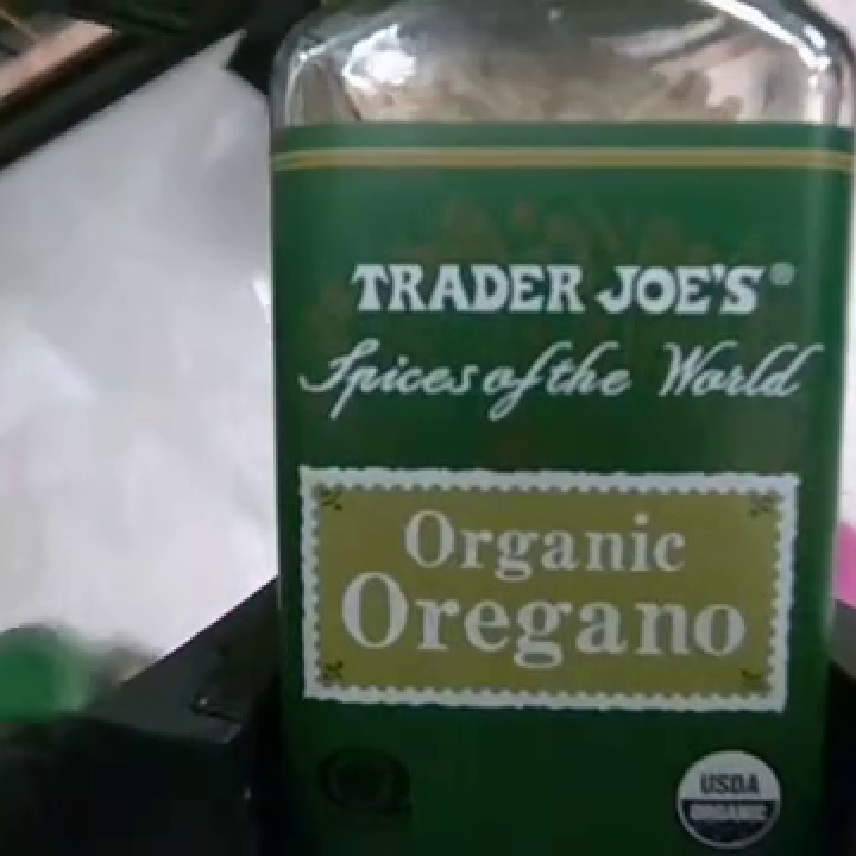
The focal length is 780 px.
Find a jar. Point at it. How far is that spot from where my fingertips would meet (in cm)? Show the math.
Where the fingertips would meet: at (526, 562), depth ~ 10.9 cm
Jar: at (562, 407), depth ~ 5.6 cm
Forward = object depth - fingertip depth = 5.6 - 10.9 = -5.3 cm
Right of the fingertips ~ -0.3 cm
Down from the fingertips ~ -2.0 cm
Distance = sqrt(forward**2 + right**2 + down**2) = sqrt((-5.3)**2 + (-0.3)**2 + (-2.0)**2) = 5.7 cm
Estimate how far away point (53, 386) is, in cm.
41.1
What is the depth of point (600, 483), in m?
0.056
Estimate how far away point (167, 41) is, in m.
0.560
